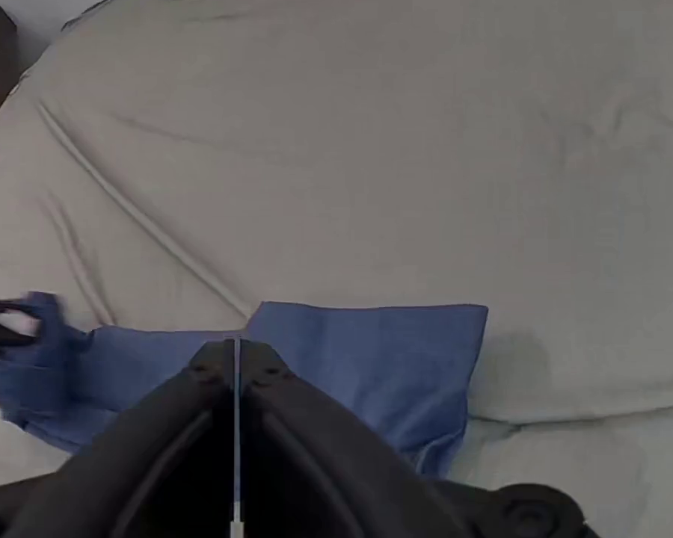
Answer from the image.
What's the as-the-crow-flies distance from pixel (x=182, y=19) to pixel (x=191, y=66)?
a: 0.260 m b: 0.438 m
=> a: 0.260 m
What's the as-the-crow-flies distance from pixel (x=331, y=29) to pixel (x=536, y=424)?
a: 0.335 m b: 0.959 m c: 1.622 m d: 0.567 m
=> d: 0.567 m
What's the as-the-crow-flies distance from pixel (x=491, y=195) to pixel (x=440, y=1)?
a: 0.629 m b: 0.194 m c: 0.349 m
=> c: 0.349 m
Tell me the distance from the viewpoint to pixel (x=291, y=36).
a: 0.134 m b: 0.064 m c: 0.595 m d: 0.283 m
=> c: 0.595 m
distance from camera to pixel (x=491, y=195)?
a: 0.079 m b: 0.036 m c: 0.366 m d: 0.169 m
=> c: 0.366 m
